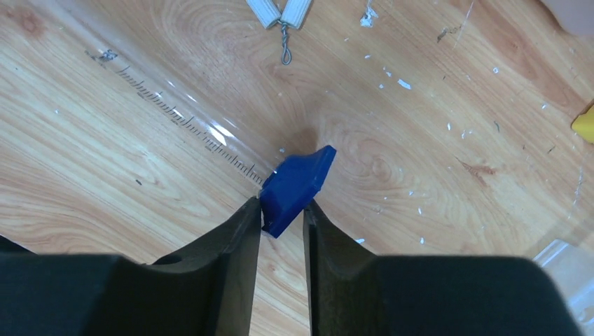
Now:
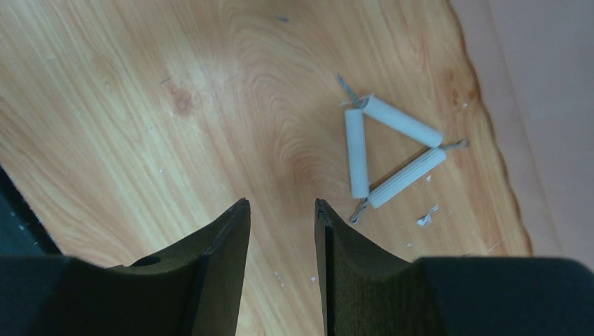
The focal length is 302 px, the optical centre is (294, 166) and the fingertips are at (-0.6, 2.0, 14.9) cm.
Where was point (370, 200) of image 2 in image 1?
[286, 20]
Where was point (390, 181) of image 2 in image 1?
out of view
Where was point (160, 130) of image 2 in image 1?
[27, 67]
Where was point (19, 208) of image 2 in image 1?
out of view
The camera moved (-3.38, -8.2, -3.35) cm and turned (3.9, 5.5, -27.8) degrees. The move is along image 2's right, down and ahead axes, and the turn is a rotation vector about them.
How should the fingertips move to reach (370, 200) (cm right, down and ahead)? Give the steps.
Same point in image 1: (286, 20)
Lens distortion: small
With the camera's turn undone = (286, 20) rotated by (-3.9, -5.5, 27.8) degrees = (321, 50)
Disparity in y = 50 - 200 = -150 px
Pixels from centre = 50 - 166 = -116 px
Depth = (focal length × move down - pixels from centre × move ahead) / disparity = (302 × (-8.2) - (-116) × (-3.35)) / (-150) = (-2476.4 - 388.6) / (-150) = -2865 / (-150) = 19.1 cm
Right of the camera = (x - centre x) × depth / focal length = (370 - 294) × 19.1 / 302 = 4.8 cm
Down from the camera = (y - centre y) × depth / focal length = (200 - 166) × 19.1 / 302 = 2.2 cm
Offset = (right, down, depth) - fingertips = (4.8, 2.2, 19.1) - (-0.6, 2.0, 14.9) = (5.4, 0.2, 4.2) cm
Between the fingers? no
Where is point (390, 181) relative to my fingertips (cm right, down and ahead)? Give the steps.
Same point in image 1: out of view, so can't triangulate
Depth by eye ≈ 18.8 cm
Right of the camera = (x - centre x) × depth / focal length = (390 - 294) × 18.8 / 302 = 6.0 cm
Down from the camera = (y - centre y) × depth / focal length = (181 - 166) × 18.8 / 302 = 0.9 cm
Offset = (right, down, depth) - fingertips = (6.0, 0.9, 18.8) - (-0.6, 2.0, 14.9) = (6.6, -1.1, 3.9) cm
Between the fingers? no
